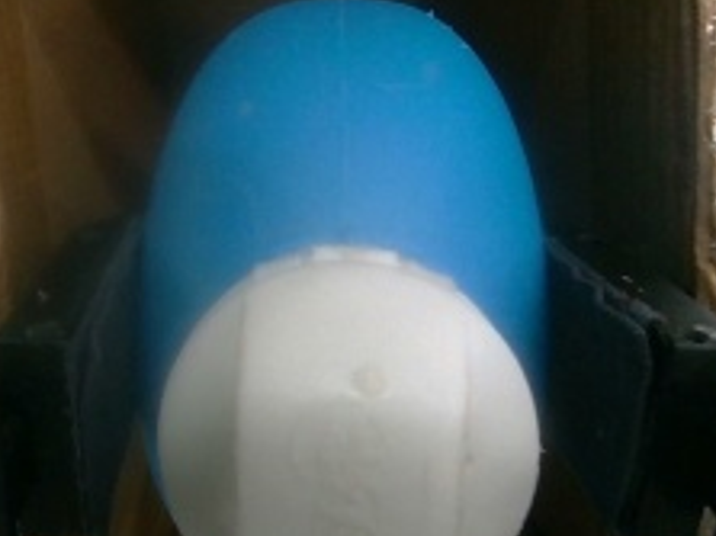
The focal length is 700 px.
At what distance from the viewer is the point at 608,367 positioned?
8.4cm

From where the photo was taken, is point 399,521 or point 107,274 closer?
point 399,521

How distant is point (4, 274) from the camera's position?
0.246 ft

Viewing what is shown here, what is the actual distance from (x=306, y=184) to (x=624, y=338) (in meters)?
0.038

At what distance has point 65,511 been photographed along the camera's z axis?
0.238 feet

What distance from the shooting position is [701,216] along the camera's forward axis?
82 mm

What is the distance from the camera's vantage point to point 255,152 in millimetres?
82

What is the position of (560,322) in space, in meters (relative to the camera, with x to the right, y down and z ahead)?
(0.025, 0.007, 0.093)

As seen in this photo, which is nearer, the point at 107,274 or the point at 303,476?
the point at 303,476

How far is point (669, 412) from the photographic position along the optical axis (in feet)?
0.253

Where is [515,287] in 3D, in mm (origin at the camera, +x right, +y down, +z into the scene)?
(19, 2, 88)

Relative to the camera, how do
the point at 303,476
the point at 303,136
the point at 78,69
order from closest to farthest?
1. the point at 303,476
2. the point at 303,136
3. the point at 78,69

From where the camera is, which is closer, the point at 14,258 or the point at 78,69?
the point at 14,258

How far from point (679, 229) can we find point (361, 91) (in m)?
0.039

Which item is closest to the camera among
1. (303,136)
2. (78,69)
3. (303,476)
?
(303,476)

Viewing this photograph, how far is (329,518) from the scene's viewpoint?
62 millimetres

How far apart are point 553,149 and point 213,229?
0.235ft

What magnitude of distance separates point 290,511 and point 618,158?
6.4cm

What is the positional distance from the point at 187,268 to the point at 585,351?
0.159 feet

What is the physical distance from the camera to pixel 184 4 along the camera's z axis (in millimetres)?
228

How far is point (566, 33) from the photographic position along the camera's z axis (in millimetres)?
128

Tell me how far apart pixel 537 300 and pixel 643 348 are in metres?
0.017

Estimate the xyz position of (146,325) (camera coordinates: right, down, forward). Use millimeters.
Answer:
(-28, 8, 89)
